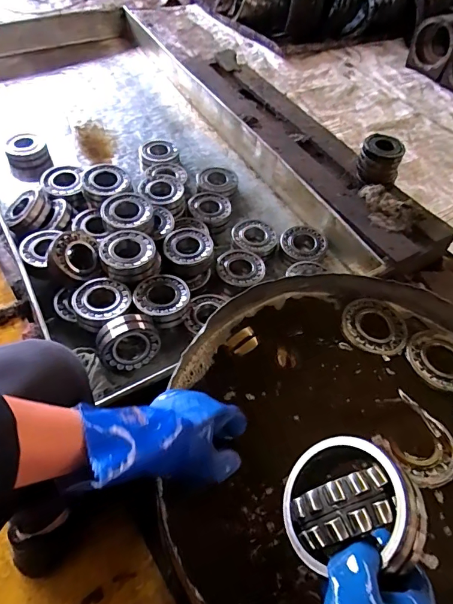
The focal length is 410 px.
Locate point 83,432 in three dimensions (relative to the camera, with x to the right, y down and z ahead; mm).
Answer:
(-121, 111, 348)

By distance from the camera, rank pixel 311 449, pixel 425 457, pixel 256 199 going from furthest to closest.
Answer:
pixel 256 199 > pixel 425 457 > pixel 311 449

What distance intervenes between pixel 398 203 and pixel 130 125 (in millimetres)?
743

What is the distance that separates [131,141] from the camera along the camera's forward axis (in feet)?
3.621

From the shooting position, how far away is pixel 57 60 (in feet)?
4.298

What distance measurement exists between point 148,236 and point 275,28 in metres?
1.259

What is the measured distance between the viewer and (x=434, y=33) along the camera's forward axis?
4.957 ft

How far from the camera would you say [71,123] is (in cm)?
116.0

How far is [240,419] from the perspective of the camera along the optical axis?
0.496 metres

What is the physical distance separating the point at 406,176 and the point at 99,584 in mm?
1314

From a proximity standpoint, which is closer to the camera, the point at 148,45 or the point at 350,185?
the point at 350,185

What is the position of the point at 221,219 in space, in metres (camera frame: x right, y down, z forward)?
(-0.012, -0.192, 0.954)

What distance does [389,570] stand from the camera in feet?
1.030

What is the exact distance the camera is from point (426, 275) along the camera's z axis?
105.3 centimetres

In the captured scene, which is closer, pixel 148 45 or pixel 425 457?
pixel 425 457

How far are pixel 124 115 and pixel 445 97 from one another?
45.94 inches

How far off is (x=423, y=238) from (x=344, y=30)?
1.061m

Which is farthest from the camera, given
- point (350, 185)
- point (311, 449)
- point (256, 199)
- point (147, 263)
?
point (350, 185)

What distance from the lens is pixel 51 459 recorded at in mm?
327

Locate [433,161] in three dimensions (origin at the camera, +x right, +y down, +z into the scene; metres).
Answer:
(0.677, -0.459, 1.345)

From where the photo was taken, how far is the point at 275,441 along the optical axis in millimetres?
545

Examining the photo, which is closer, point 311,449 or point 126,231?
point 311,449

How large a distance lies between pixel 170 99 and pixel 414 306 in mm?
909
